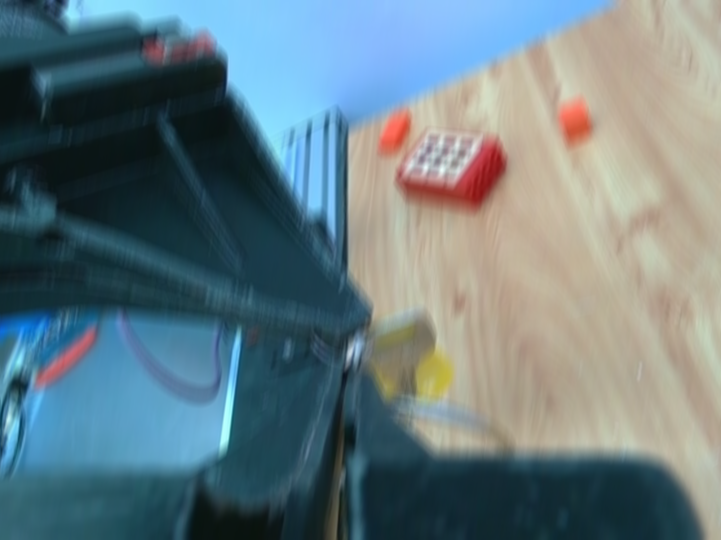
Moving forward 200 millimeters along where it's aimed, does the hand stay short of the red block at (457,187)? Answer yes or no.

Yes

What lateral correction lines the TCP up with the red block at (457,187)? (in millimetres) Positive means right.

92

